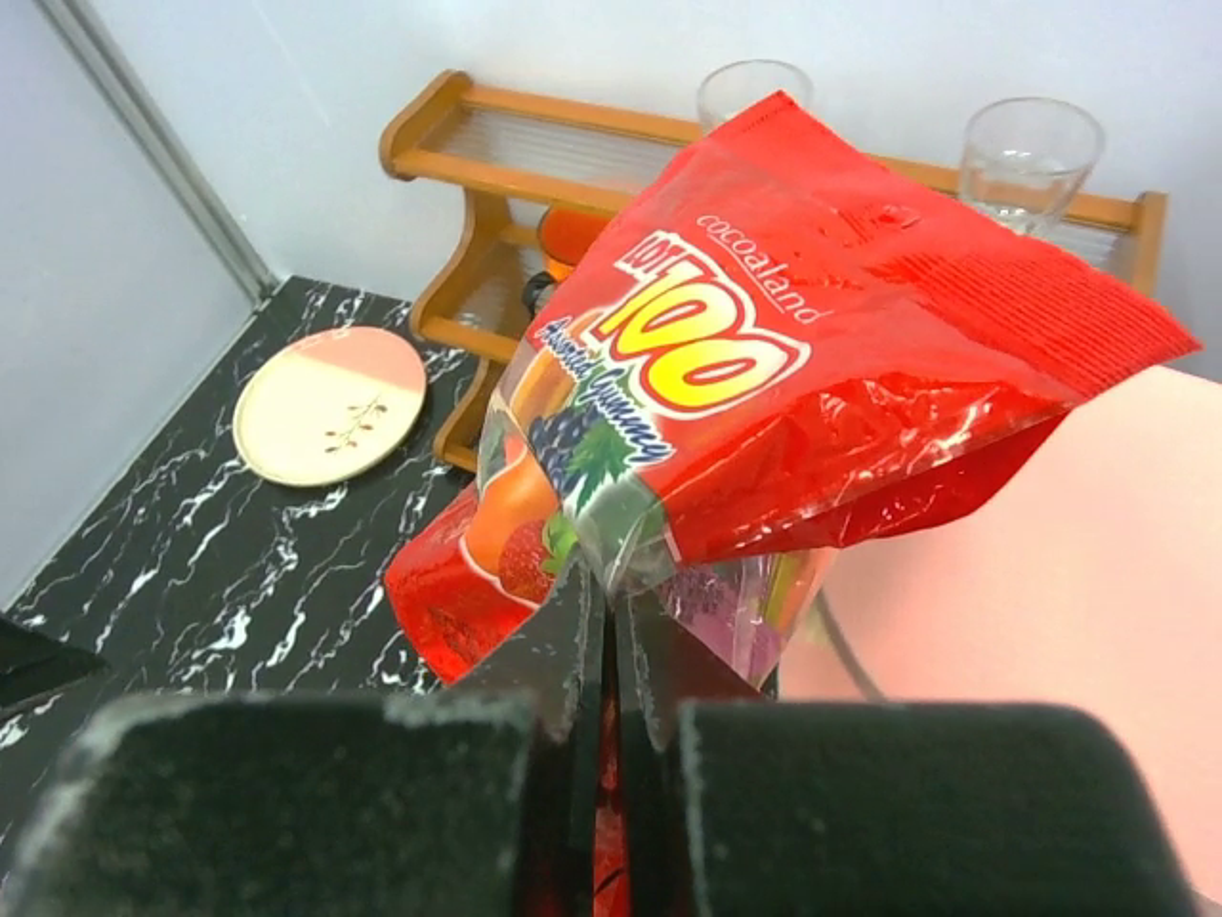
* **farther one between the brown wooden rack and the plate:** The plate
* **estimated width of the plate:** 0.206 meters
